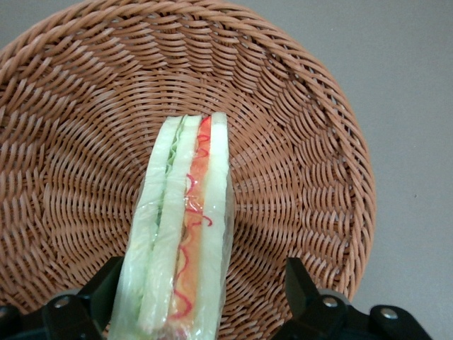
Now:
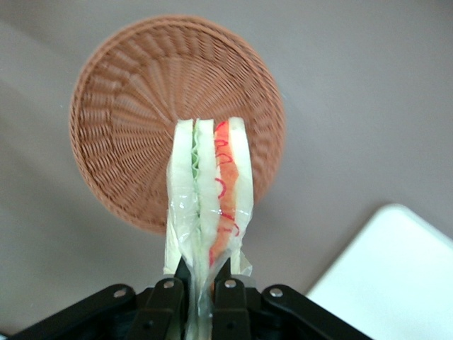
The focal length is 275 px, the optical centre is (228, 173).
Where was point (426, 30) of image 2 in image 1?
out of view
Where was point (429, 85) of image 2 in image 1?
out of view
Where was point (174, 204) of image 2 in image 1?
moved
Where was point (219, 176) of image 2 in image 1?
moved
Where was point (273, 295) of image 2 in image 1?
on the gripper
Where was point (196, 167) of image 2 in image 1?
moved
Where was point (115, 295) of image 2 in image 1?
on the gripper
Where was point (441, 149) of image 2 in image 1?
out of view
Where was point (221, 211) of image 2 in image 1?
moved
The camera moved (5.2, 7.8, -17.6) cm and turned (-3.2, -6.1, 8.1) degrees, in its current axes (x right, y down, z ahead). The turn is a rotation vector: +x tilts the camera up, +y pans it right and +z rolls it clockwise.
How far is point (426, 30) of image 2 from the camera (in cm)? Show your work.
Same point in image 1: out of view, so can't triangulate
Depth by eye ≈ 37.9 cm
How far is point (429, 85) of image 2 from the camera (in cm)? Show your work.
Same point in image 1: out of view, so can't triangulate
Depth by eye ≈ 39.0 cm
